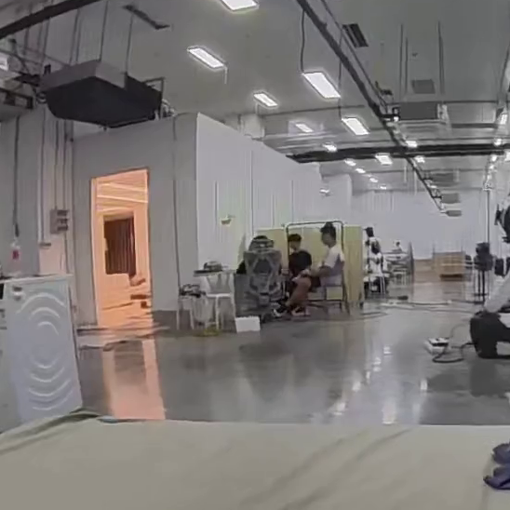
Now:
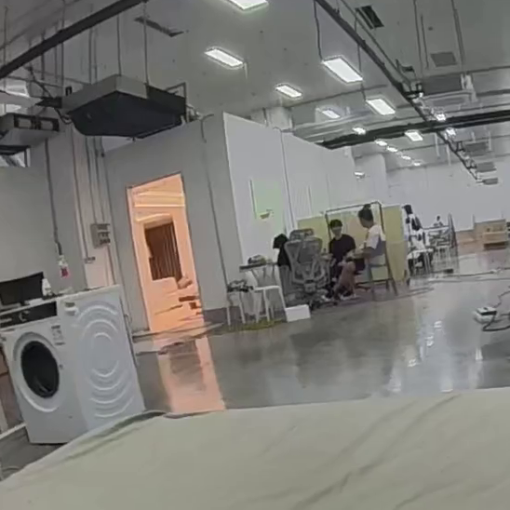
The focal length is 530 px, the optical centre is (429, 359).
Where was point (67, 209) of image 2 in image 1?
[29, 191]
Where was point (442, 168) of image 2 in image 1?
[407, 195]
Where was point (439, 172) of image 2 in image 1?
[404, 198]
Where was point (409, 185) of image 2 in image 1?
[372, 208]
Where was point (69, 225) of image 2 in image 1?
[29, 207]
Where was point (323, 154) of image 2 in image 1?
[291, 167]
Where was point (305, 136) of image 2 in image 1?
[276, 146]
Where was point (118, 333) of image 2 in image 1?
[63, 325]
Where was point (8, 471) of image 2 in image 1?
out of view
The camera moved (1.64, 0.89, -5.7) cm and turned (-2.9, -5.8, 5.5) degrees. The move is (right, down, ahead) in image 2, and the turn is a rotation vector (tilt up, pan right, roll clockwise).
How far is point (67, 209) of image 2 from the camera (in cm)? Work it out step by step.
Match in image 1: (29, 191)
Lens distortion: too large to triangulate
Depth ~ 642.4 cm
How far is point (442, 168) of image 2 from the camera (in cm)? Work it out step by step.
Match in image 1: (407, 195)
Lens distortion: too large to triangulate
Depth ~ 769.7 cm
